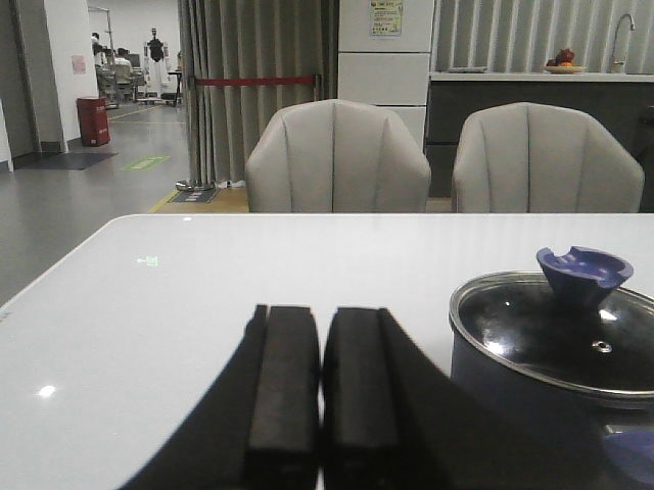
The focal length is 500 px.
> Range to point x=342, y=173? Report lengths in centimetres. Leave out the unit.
132.5
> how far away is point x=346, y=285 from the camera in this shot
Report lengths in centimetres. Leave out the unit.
62.8
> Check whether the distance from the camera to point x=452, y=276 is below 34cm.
No.
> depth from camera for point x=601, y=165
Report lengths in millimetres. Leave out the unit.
1235
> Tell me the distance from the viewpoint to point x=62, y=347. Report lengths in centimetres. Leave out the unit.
49.0
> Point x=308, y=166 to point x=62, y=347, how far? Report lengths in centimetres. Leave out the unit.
88.0
